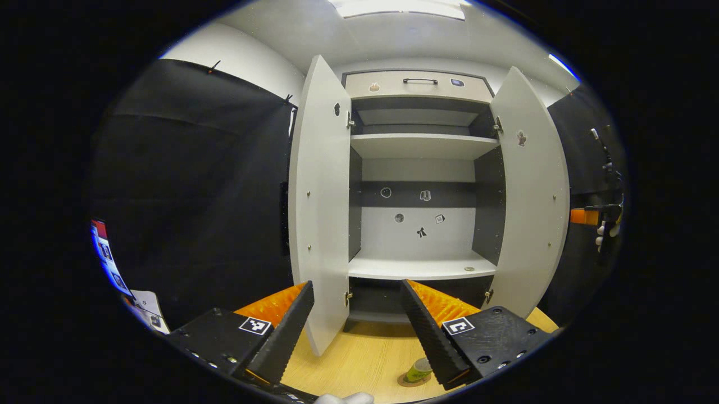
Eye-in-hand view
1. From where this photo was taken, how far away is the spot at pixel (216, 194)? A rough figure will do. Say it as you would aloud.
Six hundred forty millimetres.
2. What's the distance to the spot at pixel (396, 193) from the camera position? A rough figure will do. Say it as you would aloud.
Six hundred eighty-two millimetres.
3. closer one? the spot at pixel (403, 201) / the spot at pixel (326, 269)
The spot at pixel (326, 269).
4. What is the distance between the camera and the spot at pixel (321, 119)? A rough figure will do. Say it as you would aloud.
Three hundred millimetres.
